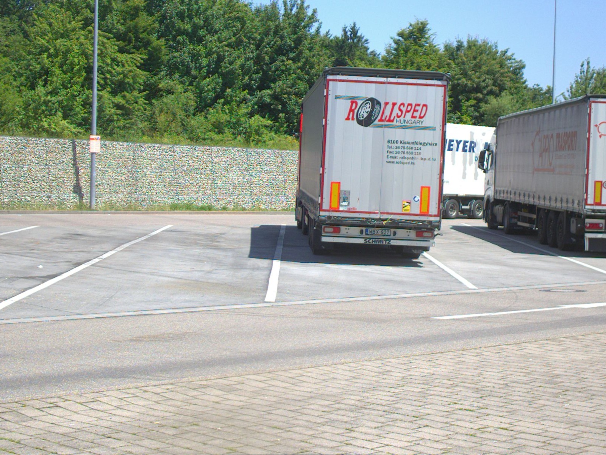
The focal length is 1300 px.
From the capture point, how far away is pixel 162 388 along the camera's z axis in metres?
9.02

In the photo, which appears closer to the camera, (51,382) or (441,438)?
(441,438)

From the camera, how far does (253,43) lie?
2314 inches

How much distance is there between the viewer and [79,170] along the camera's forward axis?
48.1 metres

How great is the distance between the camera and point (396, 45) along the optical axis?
7150cm

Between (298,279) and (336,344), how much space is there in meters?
9.42

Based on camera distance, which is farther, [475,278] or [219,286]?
[475,278]

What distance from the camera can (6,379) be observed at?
407 inches

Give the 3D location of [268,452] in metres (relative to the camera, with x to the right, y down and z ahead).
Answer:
(-0.19, 1.23, 7.12)

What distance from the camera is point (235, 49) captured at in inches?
2283

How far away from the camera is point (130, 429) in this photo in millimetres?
7693

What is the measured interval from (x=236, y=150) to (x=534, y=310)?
120 feet

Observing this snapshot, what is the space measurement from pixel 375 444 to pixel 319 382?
2.21 m

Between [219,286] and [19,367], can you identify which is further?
[219,286]

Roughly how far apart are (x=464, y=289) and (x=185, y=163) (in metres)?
30.6

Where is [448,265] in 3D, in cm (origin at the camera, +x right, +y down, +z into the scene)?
(305, 80, 2728)

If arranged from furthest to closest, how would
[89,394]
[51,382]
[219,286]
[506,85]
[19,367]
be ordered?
[506,85], [219,286], [19,367], [51,382], [89,394]

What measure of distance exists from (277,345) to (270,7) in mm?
50305

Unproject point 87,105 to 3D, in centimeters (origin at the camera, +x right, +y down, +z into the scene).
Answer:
(-850, -478, 5112)

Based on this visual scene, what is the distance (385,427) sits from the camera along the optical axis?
7908 millimetres

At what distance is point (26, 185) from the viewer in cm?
4643

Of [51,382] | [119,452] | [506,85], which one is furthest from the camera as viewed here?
[506,85]

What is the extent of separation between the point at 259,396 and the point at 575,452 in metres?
2.42
